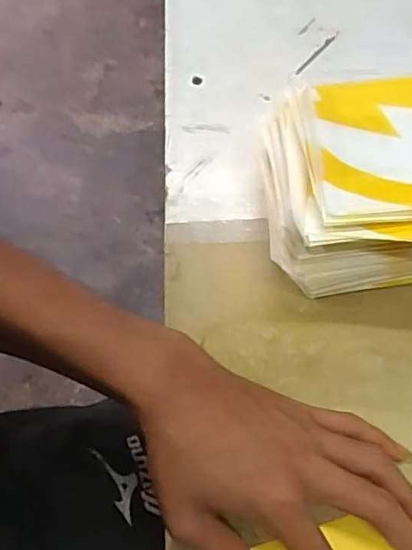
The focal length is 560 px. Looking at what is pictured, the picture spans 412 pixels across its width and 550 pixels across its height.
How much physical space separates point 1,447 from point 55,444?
0.040m

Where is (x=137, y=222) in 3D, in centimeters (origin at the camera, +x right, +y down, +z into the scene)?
(-15.1, -11.0, 129.0)

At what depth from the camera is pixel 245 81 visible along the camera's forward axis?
1.615ft

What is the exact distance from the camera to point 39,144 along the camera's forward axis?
1.484 meters

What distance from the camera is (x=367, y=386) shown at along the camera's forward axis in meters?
0.340

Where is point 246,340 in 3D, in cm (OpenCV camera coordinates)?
(2.7, 4.4, 36.5)

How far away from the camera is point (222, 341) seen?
1.202 ft

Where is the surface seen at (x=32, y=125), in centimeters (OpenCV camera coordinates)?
(-44.5, -37.4, 152.6)

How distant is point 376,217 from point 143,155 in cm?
114.4

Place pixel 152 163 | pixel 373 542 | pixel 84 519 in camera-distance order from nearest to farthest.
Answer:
pixel 373 542 < pixel 84 519 < pixel 152 163

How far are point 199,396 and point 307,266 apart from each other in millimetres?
108

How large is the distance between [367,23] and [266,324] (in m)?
0.303

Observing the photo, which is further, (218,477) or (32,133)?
(32,133)

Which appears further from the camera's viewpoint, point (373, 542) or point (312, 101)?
point (312, 101)

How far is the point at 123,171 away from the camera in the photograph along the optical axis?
54.87 inches

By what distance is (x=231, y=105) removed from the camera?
1.566 ft

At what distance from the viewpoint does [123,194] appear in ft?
4.430

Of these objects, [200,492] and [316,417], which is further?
[316,417]

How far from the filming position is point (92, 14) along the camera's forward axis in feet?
5.483

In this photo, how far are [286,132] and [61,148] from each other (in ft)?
3.961

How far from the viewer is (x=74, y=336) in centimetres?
30.1

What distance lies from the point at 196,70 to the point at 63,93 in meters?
1.208

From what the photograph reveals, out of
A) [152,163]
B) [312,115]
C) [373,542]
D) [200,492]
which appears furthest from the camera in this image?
[152,163]
